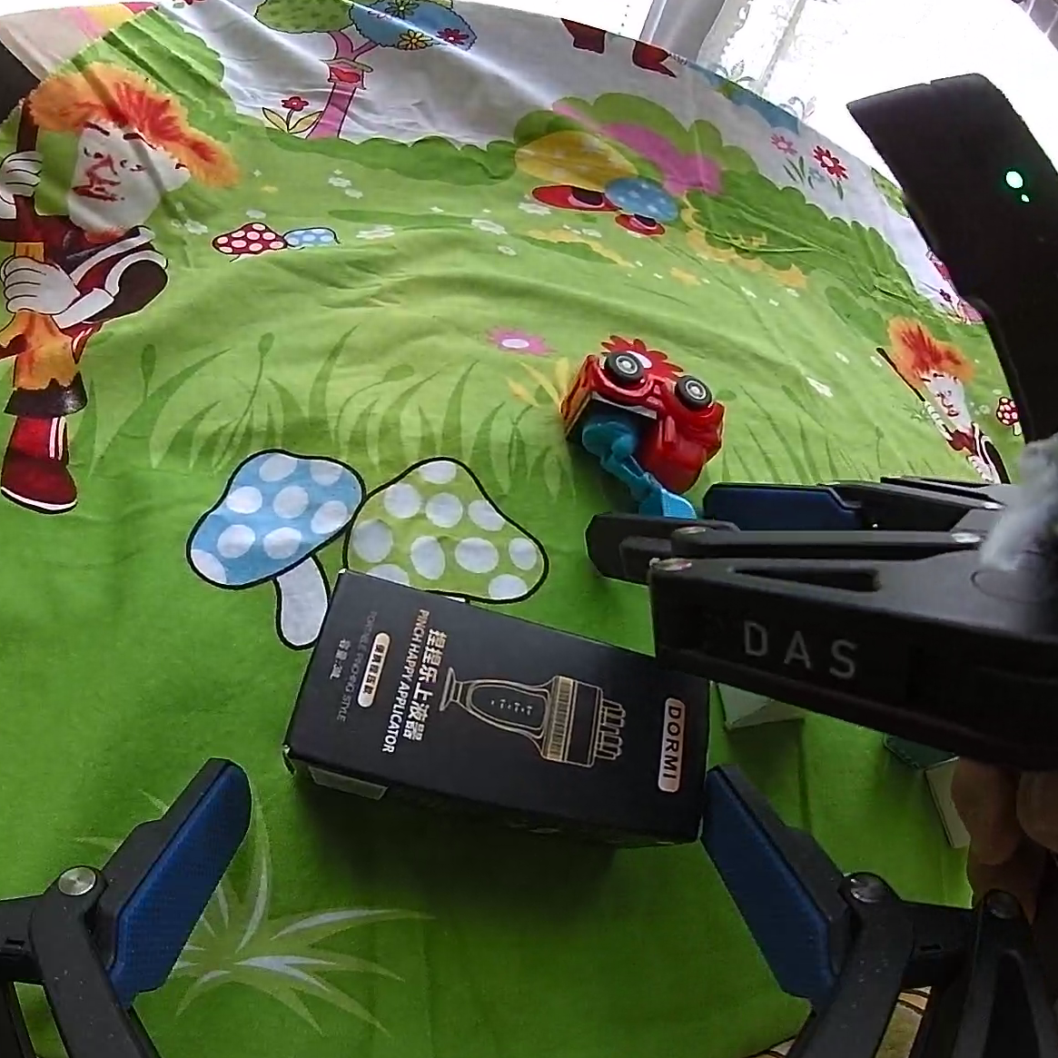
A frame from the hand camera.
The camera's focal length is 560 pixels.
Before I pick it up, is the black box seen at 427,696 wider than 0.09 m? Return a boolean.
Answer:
false
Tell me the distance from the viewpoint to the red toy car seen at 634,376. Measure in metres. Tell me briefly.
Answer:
0.162 m, roughly.
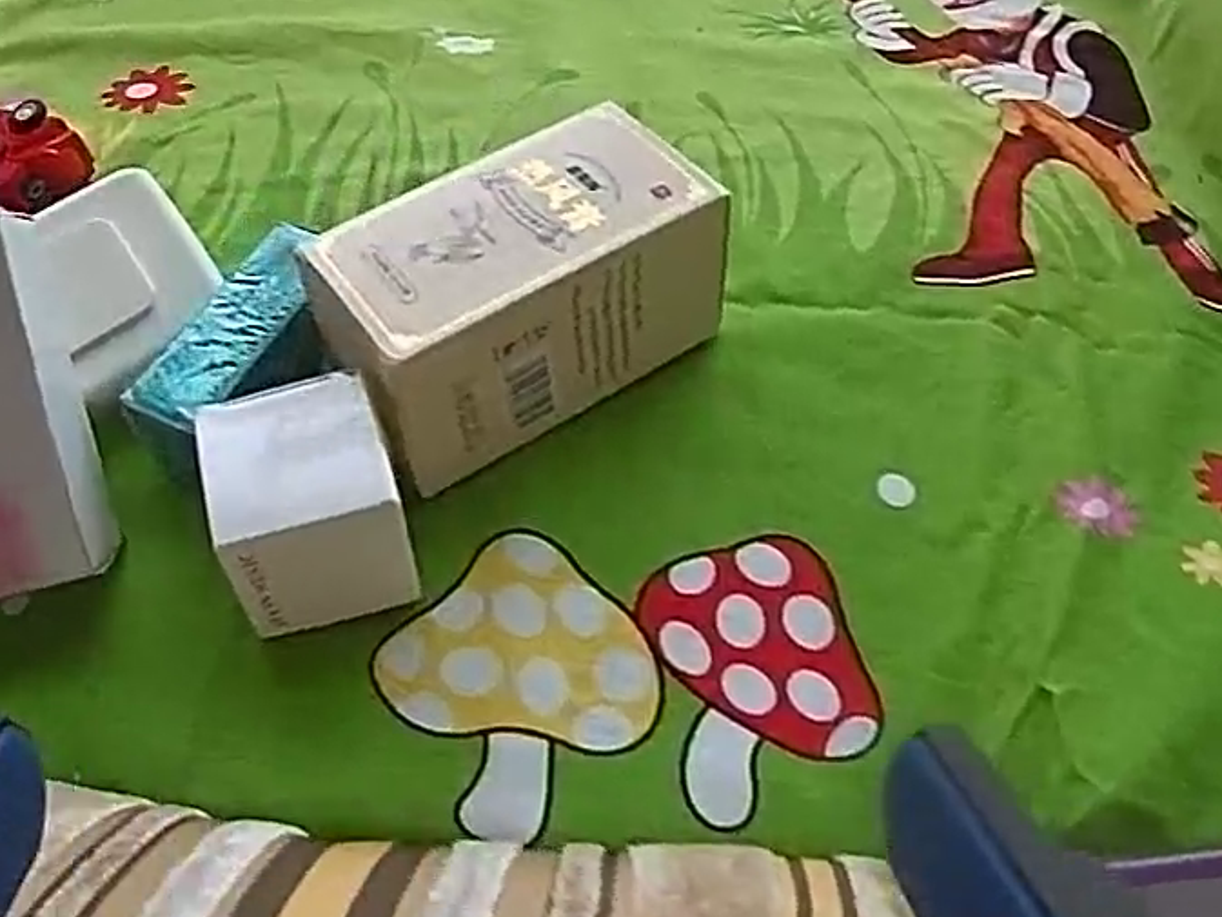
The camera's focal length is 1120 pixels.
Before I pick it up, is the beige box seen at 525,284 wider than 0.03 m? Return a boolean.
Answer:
true
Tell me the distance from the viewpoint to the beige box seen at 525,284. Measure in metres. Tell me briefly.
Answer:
0.252 m, roughly.
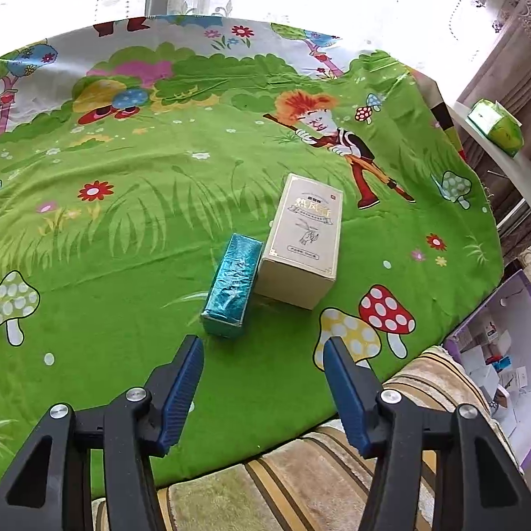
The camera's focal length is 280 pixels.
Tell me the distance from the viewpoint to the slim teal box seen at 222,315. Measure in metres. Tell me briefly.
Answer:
0.173 m, roughly.
